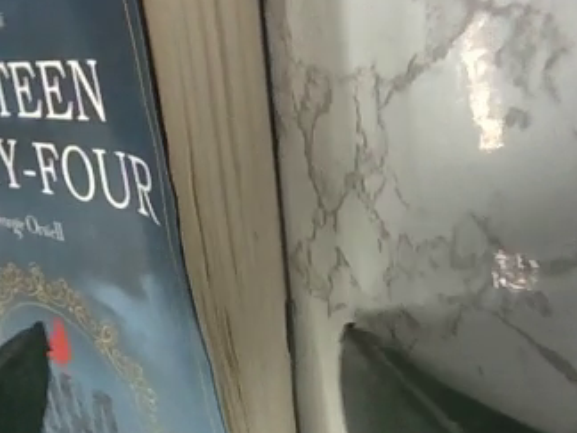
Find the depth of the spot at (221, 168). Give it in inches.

About 6 inches from the camera.

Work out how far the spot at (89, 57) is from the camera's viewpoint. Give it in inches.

The spot at (89, 57) sits about 5 inches away.

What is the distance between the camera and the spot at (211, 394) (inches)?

Depth: 6 inches.

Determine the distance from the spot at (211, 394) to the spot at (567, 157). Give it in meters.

0.09 meters

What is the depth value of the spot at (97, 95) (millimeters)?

About 140 millimeters.

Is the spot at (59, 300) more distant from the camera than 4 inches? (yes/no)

yes

